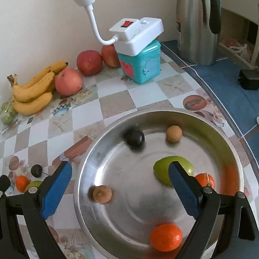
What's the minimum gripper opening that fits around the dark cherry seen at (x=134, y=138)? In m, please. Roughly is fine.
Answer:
Close to 0.03 meters.
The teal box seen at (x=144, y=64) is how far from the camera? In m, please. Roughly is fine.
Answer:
Roughly 0.24 meters from the viewpoint.
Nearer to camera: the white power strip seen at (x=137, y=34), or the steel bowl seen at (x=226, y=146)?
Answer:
That's the steel bowl.
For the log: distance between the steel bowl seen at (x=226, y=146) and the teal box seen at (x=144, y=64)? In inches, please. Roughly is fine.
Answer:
Just about 8 inches.
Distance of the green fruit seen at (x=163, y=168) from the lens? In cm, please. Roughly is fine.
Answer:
That's 16 centimeters.
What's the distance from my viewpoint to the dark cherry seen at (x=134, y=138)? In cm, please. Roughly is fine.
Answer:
It's about 20 centimeters away.
